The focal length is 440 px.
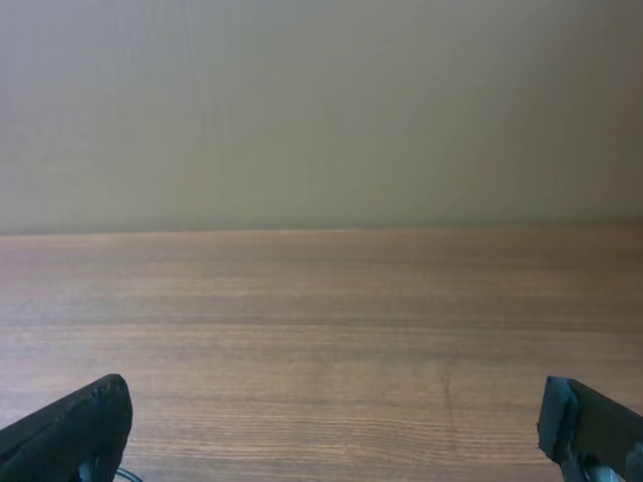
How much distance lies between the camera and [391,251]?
0.56 meters

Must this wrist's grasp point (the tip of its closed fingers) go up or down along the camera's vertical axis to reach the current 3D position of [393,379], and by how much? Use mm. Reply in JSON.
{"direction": "down", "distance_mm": 79}

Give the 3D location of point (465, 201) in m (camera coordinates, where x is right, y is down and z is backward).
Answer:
(0.207, -0.057, -0.613)

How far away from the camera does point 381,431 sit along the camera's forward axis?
1.013 feet

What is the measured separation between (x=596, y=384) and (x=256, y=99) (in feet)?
1.62

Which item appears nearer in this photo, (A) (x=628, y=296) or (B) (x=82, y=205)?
(A) (x=628, y=296)

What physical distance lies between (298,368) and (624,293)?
0.35 metres

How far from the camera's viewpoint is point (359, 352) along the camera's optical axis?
386 millimetres

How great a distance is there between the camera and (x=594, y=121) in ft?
1.80

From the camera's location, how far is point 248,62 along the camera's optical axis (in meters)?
0.56

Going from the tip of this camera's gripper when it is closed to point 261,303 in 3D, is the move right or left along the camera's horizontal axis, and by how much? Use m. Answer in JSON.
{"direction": "left", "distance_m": 0.067}

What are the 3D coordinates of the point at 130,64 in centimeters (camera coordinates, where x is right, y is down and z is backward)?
(-24.9, -23.0, -57.7)

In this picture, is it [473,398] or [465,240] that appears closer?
[473,398]

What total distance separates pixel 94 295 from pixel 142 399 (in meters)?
0.20

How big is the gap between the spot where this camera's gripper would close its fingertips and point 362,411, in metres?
0.25

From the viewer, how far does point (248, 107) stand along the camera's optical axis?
1.922 feet

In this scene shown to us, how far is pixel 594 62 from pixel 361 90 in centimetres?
29.2

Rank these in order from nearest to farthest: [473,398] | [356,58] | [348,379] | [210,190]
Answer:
[473,398] → [348,379] → [356,58] → [210,190]

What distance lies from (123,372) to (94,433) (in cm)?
33.7

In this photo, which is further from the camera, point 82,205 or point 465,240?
point 82,205

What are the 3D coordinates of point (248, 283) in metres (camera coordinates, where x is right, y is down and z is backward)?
(-0.084, 0.049, -0.510)

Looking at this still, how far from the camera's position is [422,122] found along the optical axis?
57.2 centimetres

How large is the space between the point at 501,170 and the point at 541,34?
0.571 feet

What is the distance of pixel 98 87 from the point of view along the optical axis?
23.38 inches

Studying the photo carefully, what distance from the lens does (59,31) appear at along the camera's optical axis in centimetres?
56.7

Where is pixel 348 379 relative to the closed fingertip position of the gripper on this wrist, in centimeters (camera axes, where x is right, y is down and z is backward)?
(1.9, 8.0, -26.3)

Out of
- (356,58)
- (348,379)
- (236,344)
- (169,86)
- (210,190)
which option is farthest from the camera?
(210,190)
